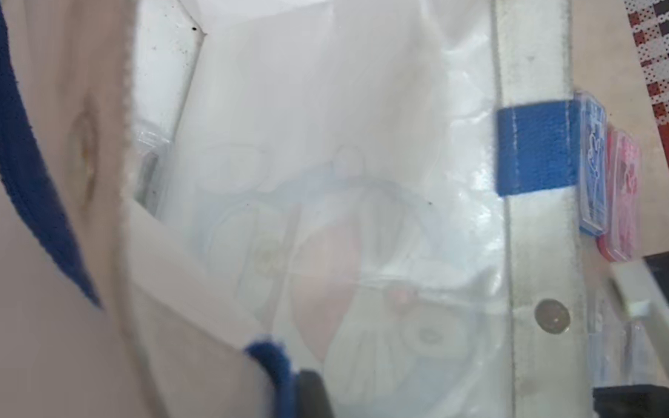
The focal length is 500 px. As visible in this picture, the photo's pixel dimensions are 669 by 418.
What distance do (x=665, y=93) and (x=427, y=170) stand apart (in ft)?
2.454

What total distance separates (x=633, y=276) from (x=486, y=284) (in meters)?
0.162

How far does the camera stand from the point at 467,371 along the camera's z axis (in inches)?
9.96

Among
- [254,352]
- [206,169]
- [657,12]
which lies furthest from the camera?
[657,12]

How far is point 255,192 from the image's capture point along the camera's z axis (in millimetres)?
292

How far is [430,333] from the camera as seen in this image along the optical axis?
257mm

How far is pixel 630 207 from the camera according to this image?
659 millimetres

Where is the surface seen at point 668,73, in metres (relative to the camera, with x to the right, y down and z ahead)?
(0.501, -0.201, 0.825)

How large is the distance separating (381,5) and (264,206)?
0.402 ft

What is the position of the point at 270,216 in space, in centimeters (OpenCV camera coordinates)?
(-3.8, 0.3, 28.7)

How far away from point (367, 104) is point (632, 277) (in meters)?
0.218

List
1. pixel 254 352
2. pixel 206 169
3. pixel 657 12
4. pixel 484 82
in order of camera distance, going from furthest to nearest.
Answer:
pixel 657 12
pixel 206 169
pixel 484 82
pixel 254 352

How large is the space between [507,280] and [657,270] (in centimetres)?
16.4

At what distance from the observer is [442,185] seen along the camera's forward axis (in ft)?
0.836

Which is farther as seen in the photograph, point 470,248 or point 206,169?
point 206,169

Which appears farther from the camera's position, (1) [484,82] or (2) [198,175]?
(2) [198,175]

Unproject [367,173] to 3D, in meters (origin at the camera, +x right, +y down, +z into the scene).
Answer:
(0.016, -0.019, 0.264)

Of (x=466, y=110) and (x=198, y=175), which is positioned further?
(x=198, y=175)

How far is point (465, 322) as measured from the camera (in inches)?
10.00

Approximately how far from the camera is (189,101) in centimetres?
32.1

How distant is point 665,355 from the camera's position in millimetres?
358

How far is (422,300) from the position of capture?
258 millimetres

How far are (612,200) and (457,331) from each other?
1.537ft
